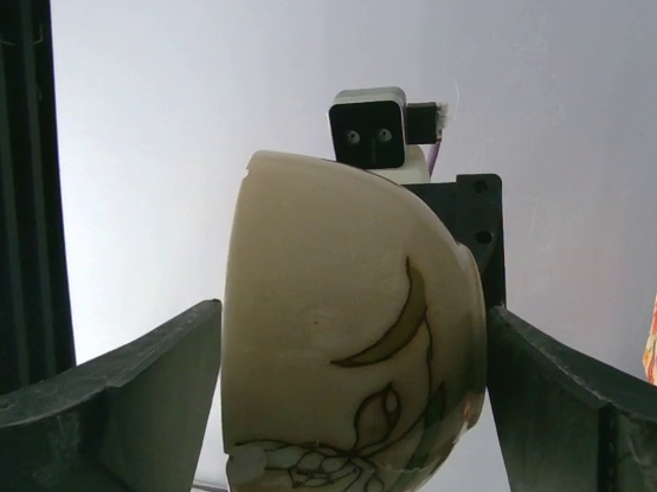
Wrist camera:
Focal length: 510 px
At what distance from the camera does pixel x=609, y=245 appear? Approx. 672 millimetres.
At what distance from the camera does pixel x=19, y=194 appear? Approx. 2058 millimetres.
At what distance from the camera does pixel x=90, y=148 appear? Approx. 842 millimetres.
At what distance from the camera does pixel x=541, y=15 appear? Approx. 633 millimetres.
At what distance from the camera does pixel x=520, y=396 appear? Approx. 111 millimetres.
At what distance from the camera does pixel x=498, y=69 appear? Approx. 661 millimetres.
